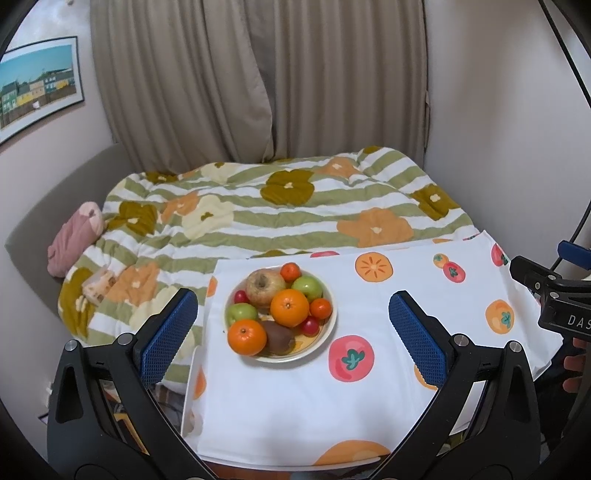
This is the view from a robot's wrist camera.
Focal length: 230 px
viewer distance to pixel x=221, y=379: 0.291 metres
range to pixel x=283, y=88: 1.086 metres
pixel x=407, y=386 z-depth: 0.250 metres
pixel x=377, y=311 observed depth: 0.370 metres
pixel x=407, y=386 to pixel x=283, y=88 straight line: 1.324 metres
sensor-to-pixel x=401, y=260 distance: 0.456 metres
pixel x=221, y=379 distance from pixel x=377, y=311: 0.295 metres
